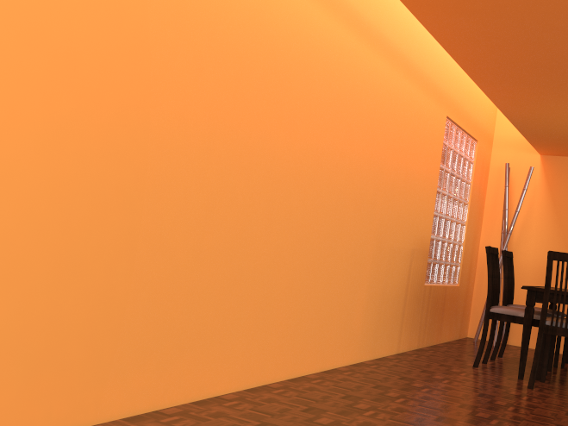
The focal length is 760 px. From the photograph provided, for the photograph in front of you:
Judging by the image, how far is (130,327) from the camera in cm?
249

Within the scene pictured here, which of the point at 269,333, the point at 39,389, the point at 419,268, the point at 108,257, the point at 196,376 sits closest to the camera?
the point at 39,389

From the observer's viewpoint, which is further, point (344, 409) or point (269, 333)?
point (269, 333)

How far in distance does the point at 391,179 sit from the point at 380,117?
464 millimetres

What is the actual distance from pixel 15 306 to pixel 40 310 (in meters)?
0.10

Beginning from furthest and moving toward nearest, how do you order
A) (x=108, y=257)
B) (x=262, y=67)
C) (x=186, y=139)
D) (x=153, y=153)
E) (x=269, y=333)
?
1. (x=269, y=333)
2. (x=262, y=67)
3. (x=186, y=139)
4. (x=153, y=153)
5. (x=108, y=257)

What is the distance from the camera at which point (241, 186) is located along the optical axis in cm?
306

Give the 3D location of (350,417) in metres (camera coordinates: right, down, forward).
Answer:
(0.26, 0.81, 3.01)

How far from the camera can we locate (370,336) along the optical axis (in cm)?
467

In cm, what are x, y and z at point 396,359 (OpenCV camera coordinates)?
(71, 94, 492)

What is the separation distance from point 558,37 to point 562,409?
1.83 m

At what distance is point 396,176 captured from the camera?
4.78 metres

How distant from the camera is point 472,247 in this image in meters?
6.90

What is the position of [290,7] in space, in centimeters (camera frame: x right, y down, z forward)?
(2, -87, 328)

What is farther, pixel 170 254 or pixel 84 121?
pixel 170 254

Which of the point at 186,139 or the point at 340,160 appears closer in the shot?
the point at 186,139

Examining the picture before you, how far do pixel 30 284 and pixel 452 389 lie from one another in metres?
2.65

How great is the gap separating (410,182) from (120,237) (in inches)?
118

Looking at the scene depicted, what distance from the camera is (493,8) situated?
3212 millimetres

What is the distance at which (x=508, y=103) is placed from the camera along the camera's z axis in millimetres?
4988

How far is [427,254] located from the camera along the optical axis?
220 inches

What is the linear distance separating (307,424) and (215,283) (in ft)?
2.08

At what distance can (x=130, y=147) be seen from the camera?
2.40 meters
